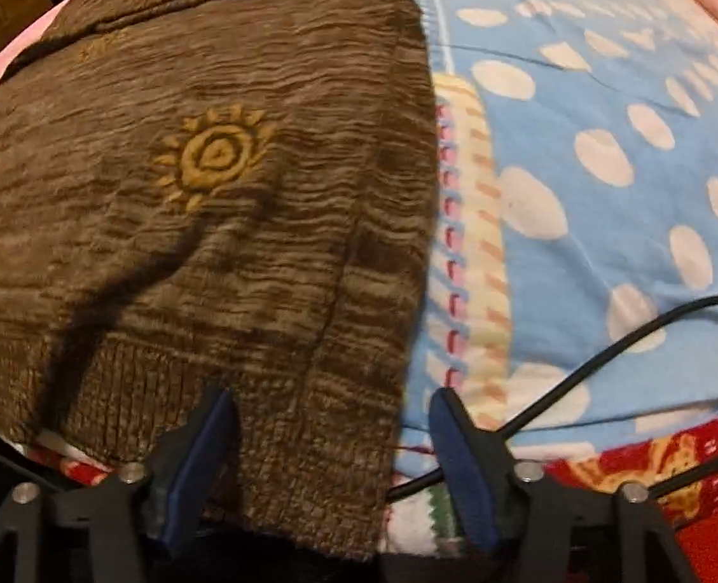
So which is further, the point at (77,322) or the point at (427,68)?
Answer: Farther: the point at (427,68)
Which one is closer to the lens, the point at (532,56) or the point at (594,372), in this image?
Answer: the point at (594,372)
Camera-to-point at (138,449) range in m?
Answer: The depth is 0.102 m.
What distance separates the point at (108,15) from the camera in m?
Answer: Approximately 0.226 m.
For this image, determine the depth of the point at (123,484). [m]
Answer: 0.061 m, roughly.
